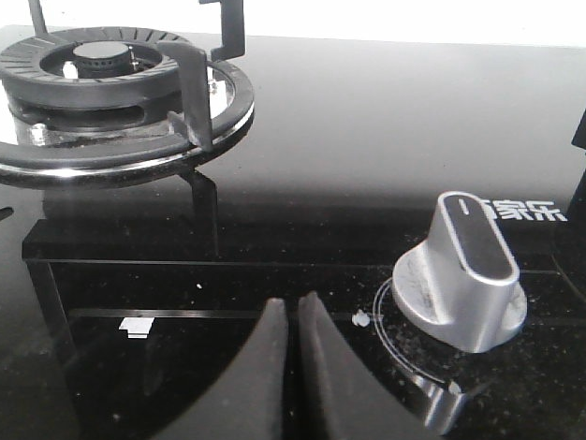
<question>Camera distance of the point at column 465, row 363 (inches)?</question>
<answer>6.2 inches.</answer>
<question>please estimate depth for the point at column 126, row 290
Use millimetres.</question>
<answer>183 millimetres.</answer>
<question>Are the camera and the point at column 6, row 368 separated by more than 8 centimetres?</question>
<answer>Yes.</answer>
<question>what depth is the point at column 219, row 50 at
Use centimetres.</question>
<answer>35.5 centimetres.</answer>
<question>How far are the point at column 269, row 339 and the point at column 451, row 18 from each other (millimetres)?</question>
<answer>552 millimetres.</answer>
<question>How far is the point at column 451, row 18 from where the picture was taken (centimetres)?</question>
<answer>53.9 centimetres.</answer>
